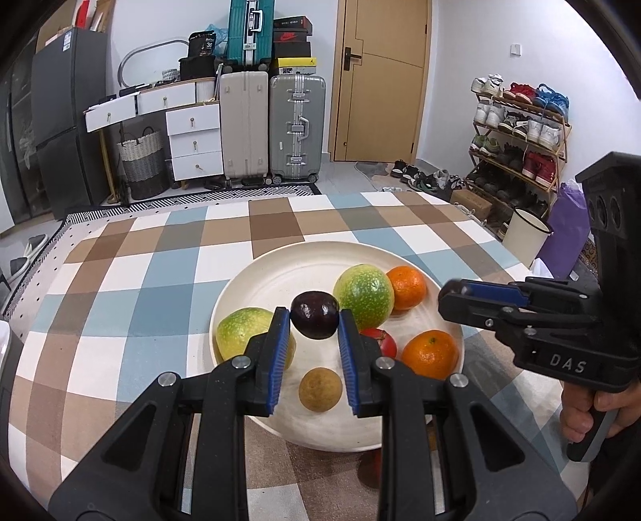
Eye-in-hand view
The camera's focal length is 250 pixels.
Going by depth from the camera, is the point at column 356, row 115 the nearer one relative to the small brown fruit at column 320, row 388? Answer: No.
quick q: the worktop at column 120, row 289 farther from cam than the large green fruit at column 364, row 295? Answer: Yes.
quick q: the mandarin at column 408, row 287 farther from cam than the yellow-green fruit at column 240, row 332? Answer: Yes.
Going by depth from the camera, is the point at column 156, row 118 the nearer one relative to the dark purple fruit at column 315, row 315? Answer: No.
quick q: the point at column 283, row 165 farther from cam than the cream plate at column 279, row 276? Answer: Yes.
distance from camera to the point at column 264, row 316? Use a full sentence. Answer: The point at column 264, row 316 appears at a camera distance of 145 mm.
